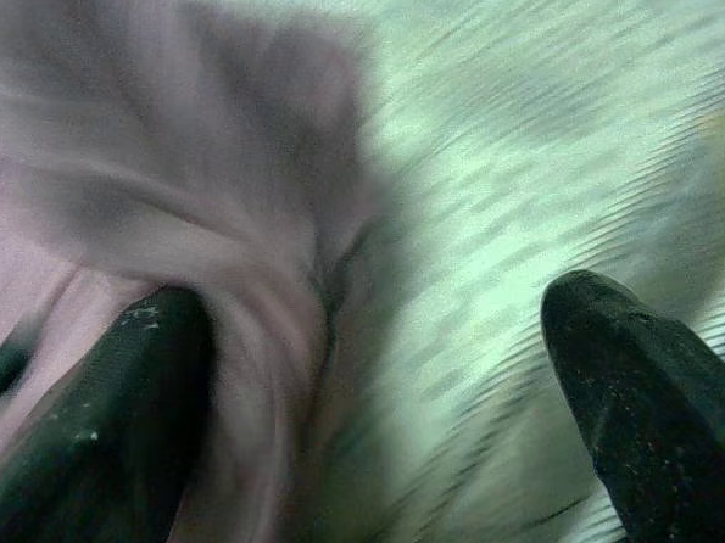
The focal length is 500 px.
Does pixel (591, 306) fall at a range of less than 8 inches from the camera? Yes.
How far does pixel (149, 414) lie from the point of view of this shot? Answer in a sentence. That's 2.6 inches.
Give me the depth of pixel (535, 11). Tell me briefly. Roughly 10.4 inches.
